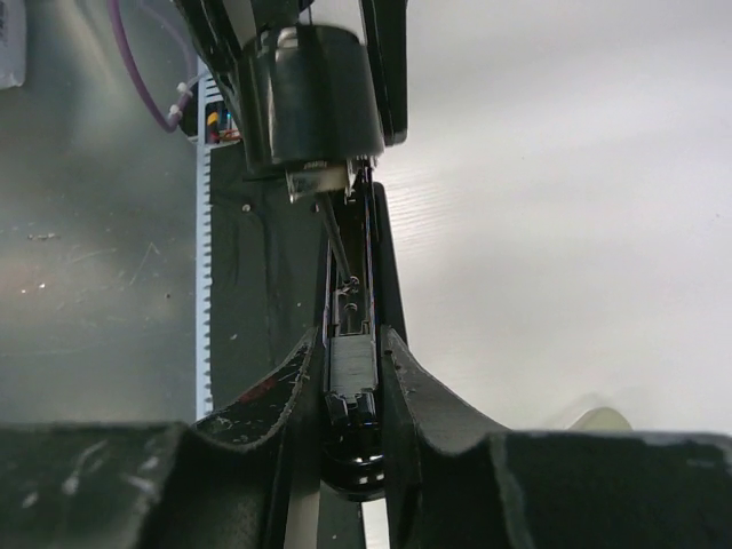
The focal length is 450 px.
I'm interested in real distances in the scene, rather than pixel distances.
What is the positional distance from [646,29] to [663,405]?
0.35 meters

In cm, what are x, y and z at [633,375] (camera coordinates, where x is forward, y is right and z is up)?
(33.1, 19.9, -7.3)

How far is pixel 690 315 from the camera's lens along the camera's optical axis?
0.34m

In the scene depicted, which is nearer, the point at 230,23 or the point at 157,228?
the point at 230,23

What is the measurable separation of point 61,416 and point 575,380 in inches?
16.94

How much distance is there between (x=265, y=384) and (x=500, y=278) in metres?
0.30

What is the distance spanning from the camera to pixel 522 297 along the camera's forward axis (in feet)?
1.19

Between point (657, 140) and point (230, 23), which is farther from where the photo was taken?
point (657, 140)

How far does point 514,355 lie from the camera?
349 mm

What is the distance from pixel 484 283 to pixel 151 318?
0.29 m

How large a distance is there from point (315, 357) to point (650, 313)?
0.32 metres

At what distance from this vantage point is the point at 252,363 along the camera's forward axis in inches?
14.80

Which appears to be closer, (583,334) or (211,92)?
(583,334)

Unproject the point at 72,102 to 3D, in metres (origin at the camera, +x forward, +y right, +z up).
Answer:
(0.503, -0.333, 0.200)

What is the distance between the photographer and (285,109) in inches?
3.08

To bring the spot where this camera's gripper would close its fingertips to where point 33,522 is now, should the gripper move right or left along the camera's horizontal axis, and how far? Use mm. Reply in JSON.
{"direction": "left", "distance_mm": 19}

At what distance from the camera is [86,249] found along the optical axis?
1.431ft

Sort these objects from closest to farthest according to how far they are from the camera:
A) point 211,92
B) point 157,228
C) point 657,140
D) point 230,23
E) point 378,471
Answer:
1. point 230,23
2. point 378,471
3. point 657,140
4. point 157,228
5. point 211,92

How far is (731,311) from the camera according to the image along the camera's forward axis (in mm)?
334

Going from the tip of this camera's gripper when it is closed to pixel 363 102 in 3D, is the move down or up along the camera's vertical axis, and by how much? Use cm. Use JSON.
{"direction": "up", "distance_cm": 5.3}

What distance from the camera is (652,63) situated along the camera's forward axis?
407 mm

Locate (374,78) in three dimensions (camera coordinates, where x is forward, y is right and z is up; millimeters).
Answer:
(101, 2, 45)

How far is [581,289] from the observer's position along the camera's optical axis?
0.36m

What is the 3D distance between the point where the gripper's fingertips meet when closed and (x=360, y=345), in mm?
21

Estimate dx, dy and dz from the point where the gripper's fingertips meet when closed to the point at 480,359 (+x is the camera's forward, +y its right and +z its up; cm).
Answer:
(20.3, 9.4, -4.4)

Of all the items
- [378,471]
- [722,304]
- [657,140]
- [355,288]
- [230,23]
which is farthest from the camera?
[657,140]

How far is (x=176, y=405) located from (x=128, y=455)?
1.260 feet
